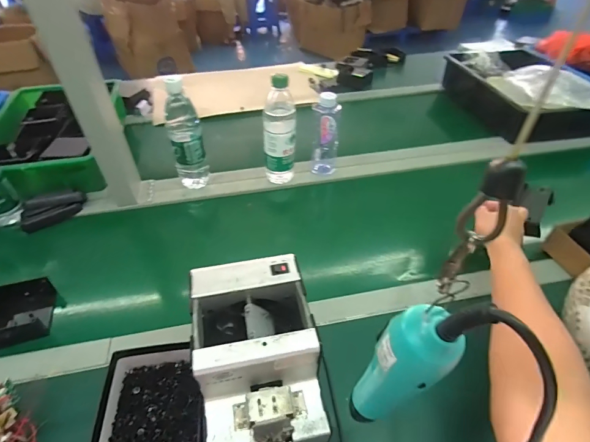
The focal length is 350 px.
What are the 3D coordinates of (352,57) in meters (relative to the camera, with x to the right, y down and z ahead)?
(0.205, -0.595, 1.274)

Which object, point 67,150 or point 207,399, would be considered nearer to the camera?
point 207,399

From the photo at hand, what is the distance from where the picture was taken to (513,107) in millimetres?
897

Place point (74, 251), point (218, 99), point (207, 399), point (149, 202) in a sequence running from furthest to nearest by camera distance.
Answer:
1. point (218, 99)
2. point (74, 251)
3. point (149, 202)
4. point (207, 399)

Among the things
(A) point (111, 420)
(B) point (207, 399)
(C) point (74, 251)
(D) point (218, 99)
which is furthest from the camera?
(D) point (218, 99)

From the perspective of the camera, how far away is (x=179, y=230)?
88.4 centimetres

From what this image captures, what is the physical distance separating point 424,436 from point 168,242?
717 millimetres

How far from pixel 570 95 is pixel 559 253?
1.585ft

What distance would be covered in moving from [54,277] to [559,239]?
1.02 m

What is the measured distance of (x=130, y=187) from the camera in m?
0.69

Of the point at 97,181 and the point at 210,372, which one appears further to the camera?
the point at 97,181

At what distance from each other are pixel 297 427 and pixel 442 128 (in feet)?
3.93

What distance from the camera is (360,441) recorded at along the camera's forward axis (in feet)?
1.37

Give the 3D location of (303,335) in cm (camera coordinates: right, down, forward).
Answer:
(0.8, 11.3, 34.0)

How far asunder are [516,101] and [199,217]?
0.85 m

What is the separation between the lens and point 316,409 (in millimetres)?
355

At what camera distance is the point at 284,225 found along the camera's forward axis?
0.93 m

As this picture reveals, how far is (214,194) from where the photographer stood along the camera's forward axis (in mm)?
745

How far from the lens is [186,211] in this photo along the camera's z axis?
84.5 centimetres

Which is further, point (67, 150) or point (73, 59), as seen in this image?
point (67, 150)

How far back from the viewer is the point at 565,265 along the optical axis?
1.894ft

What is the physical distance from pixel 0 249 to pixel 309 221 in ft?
2.28

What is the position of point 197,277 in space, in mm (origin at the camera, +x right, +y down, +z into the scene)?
(-111, 64, 386)
